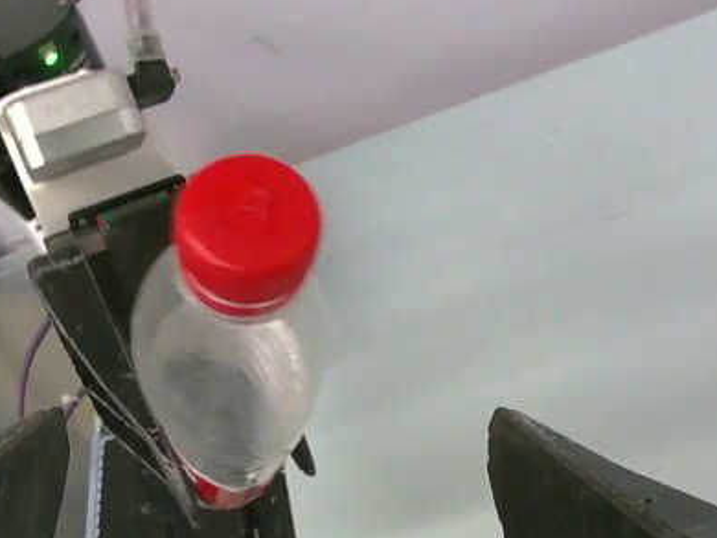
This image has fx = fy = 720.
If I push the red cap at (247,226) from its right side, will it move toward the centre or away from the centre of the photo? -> away from the centre
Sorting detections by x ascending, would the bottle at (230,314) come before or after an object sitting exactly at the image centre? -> before
